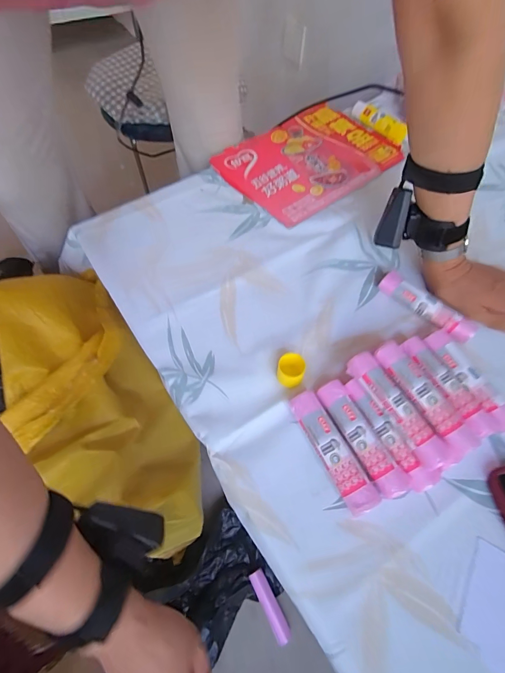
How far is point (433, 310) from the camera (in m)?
0.404
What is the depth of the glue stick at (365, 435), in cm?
34.0
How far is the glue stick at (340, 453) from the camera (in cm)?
33.4
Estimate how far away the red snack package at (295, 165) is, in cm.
56.6
